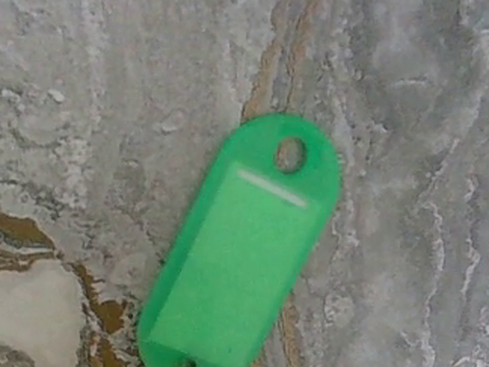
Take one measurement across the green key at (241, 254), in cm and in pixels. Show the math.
Actual size ≈ 2.1 cm
Opposite edges: (182, 224), (294, 282)
Apparent size = √((294 − 182)² + (282 − 224)²) = 126 px
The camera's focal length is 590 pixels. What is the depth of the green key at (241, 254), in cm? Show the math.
Depth = focal length × actual size / apparent size = 590 × 2.1 / 126 = 9.8 cm
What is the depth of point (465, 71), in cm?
10.1
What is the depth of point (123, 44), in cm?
8.5
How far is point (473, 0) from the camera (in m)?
0.097
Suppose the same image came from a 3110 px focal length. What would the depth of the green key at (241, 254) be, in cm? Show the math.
Depth = focal length × actual size / apparent size = 3110 × 2.1 / 126 = 51.8 cm
